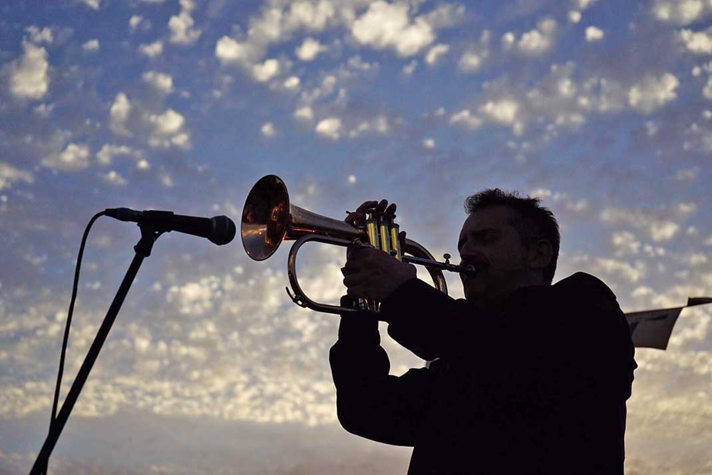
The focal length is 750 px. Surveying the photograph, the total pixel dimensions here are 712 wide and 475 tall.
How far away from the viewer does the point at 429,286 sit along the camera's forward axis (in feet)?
10.9

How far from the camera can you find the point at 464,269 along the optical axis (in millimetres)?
3904

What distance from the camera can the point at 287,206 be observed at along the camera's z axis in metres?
4.24

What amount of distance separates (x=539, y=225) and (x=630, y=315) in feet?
21.2

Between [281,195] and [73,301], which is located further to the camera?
[281,195]

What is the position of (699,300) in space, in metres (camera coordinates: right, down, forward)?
(4.18, 0.76, 9.09)

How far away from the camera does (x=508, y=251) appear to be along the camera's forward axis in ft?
13.0

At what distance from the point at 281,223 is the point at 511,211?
129cm

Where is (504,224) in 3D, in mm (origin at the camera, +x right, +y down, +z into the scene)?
(808, -70, 4062)

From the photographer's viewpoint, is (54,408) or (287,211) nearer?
(54,408)

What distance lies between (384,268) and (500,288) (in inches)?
31.4

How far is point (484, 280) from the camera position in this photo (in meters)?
3.90

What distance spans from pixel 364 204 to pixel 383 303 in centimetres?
113

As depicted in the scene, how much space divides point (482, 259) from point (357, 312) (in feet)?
2.32

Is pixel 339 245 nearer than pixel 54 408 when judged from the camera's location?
No

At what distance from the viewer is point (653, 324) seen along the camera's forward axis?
32.0 feet

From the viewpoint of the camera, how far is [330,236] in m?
4.18

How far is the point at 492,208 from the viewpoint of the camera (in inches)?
164

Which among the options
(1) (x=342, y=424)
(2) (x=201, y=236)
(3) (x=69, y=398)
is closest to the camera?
(3) (x=69, y=398)

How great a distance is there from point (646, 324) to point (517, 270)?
6.65 meters

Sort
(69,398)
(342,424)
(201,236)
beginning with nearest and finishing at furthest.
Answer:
1. (69,398)
2. (201,236)
3. (342,424)

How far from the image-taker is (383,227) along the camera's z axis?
13.8 feet

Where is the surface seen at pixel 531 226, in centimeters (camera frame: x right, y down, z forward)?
(96, -6, 410)
